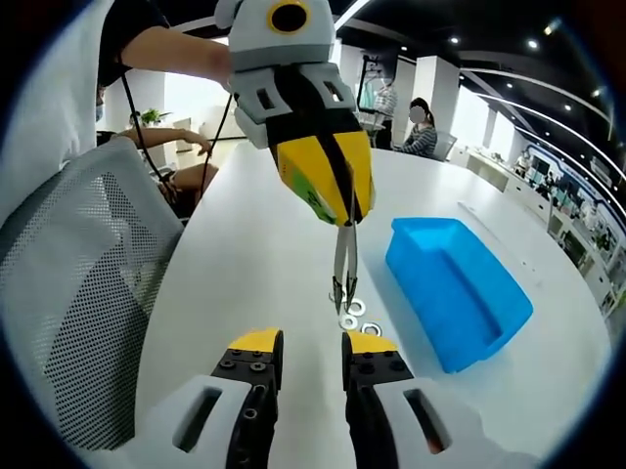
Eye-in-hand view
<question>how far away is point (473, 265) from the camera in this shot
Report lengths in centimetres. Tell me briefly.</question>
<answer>The distance from the camera to point (473, 265) is 20.3 cm.</answer>
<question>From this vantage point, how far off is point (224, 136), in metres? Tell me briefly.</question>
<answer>Point (224, 136) has a depth from the camera of 3.736 m.</answer>
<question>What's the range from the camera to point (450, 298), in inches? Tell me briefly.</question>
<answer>The z-distance from the camera to point (450, 298) is 5.2 in.</answer>
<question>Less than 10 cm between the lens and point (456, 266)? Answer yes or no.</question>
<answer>No</answer>
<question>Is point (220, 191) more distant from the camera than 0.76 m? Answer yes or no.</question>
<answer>No</answer>
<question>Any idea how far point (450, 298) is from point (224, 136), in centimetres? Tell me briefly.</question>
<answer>Point (450, 298) and point (224, 136) sit about 469.8 cm from each other.</answer>
